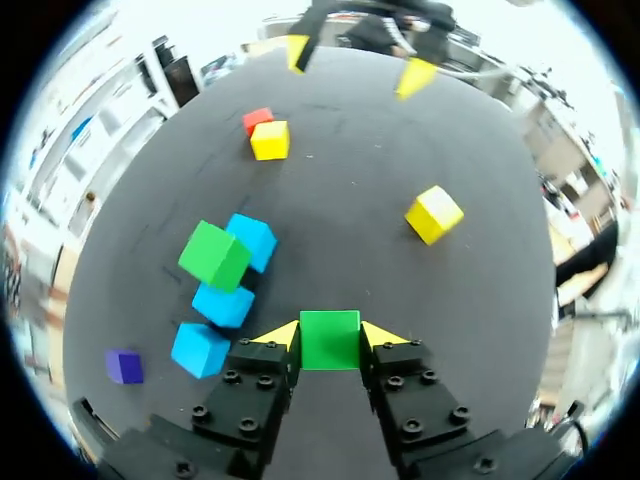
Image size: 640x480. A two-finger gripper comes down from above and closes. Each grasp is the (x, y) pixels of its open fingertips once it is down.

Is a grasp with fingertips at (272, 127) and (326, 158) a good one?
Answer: No

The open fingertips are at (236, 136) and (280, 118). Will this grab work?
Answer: Yes

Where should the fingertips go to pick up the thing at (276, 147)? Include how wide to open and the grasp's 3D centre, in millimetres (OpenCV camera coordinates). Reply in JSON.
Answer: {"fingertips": [[243, 149], [293, 129]], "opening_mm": 61, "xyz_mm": [-68, -118, 207]}

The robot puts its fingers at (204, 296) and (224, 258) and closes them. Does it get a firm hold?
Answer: No

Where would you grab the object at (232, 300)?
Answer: [[210, 340], [228, 219]]

